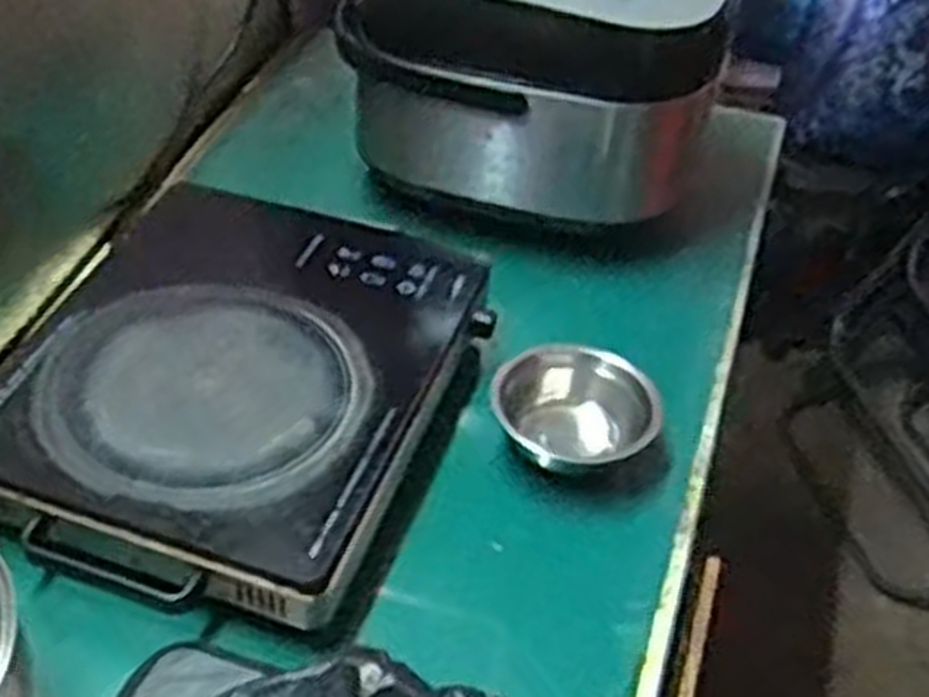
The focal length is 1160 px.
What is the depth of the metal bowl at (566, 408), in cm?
91.9
